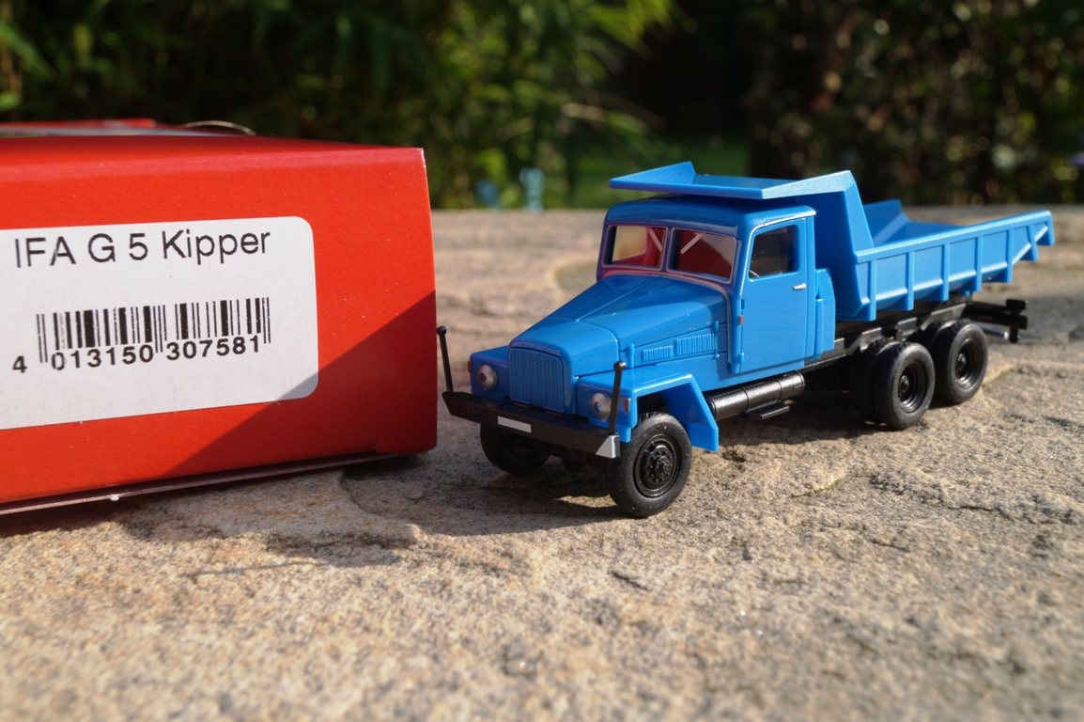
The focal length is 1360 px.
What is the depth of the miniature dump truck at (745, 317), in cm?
17.2
